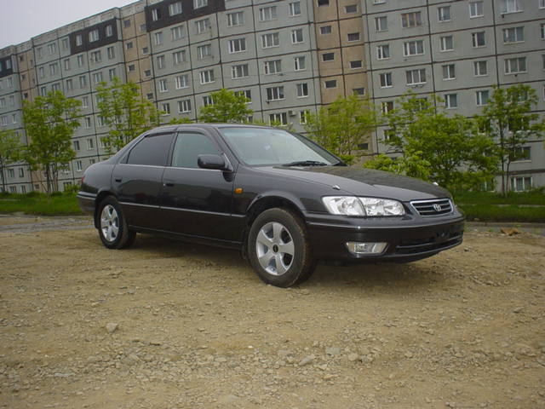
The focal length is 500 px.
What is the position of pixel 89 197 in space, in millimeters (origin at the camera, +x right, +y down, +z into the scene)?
(-2592, -103, 7035)

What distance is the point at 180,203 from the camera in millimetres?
5645

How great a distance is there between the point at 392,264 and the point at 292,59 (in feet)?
143

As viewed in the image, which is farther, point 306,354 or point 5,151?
point 5,151

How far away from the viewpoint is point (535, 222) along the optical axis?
43.1ft

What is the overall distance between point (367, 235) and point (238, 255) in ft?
8.17

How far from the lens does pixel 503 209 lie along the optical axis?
47.8 feet

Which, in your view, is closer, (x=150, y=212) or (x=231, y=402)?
(x=231, y=402)

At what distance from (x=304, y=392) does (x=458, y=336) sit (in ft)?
4.55

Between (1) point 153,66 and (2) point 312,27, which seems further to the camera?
(1) point 153,66

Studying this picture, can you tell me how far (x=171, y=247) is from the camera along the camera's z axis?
6.90 meters

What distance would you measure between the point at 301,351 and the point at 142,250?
394cm

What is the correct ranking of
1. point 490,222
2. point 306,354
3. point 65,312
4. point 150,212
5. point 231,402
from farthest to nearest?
point 490,222 → point 150,212 → point 65,312 → point 306,354 → point 231,402

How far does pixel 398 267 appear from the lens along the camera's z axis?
555cm

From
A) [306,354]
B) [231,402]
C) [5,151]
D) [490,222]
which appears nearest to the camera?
[231,402]

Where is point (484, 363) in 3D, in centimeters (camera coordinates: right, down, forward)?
(131, 98, 307)

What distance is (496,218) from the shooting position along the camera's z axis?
529 inches

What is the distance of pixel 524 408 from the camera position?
2.51m

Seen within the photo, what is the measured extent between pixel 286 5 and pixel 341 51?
6.71 meters

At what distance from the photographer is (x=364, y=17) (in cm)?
4444

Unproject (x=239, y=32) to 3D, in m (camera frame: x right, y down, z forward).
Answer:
(-3.20, -16.73, 48.34)

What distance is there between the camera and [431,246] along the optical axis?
4.53 metres

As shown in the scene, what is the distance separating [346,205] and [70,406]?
269 cm
